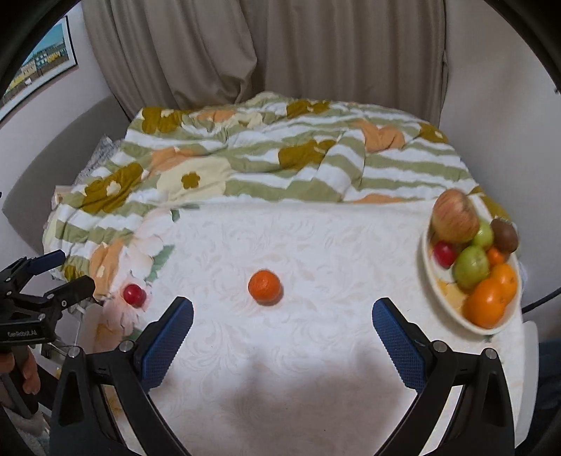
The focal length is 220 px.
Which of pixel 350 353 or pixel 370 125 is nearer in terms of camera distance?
pixel 350 353

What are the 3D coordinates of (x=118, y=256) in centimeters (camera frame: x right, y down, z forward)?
(-51.8, 5.4, 54.0)

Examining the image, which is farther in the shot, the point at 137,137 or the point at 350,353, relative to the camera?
the point at 137,137

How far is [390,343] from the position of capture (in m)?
0.085

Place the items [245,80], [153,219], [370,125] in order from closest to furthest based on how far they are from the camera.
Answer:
[153,219]
[370,125]
[245,80]

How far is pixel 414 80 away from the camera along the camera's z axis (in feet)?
2.789

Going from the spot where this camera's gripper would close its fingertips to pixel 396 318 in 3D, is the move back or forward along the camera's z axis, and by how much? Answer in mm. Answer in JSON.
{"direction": "back", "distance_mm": 44}

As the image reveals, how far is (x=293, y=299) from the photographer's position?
239 millimetres

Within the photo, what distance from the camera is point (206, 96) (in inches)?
40.68

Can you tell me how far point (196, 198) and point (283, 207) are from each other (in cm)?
42.3

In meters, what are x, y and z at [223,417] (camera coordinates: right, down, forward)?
(-0.061, 0.188, 0.163)

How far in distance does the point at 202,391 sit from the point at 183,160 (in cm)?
76.0

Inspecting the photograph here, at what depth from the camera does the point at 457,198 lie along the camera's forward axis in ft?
0.603

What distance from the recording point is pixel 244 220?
1.034 ft

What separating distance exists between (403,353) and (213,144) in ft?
2.964

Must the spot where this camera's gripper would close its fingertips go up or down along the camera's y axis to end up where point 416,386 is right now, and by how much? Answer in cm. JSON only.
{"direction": "down", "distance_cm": 2.0}

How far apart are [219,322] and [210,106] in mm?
1318

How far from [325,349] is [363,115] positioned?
1.029m

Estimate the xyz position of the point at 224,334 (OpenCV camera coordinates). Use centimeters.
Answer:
(-6.4, 10.7, 22.1)

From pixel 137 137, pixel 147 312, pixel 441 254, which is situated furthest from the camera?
pixel 137 137

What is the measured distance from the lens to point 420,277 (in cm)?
23.1

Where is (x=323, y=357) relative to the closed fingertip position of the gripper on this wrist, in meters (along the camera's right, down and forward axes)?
(0.042, 0.086, 0.067)

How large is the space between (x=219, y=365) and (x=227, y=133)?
33.35 inches

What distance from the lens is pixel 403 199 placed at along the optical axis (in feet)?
1.628

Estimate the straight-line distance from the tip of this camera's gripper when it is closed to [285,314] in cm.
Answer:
11.1

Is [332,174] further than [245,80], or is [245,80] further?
[245,80]

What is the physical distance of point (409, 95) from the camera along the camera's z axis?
3.140 ft
